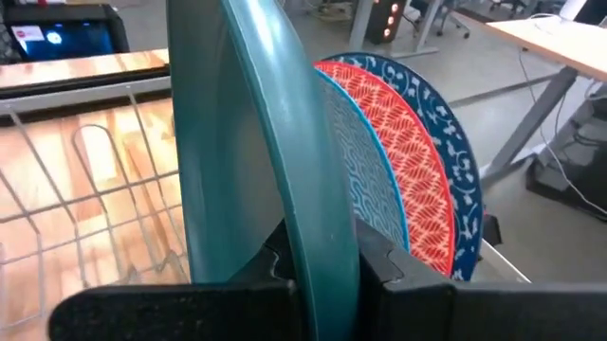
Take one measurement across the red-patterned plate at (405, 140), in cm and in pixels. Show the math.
Real span ≈ 12.0 cm
Edge pixels: (354, 66), (453, 258)
Span in the image = √((453 - 354)² + (258 - 66)²) = 216 px
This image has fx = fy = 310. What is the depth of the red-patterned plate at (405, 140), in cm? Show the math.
Depth = focal length · real span / span in the image = 310 · 12.0 / 216 = 17.2 cm
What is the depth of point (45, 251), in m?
0.286
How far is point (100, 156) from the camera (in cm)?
38.4
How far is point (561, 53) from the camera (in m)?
1.104
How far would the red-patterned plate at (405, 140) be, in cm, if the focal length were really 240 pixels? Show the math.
Depth = focal length · real span / span in the image = 240 · 12.0 / 216 = 13.3 cm
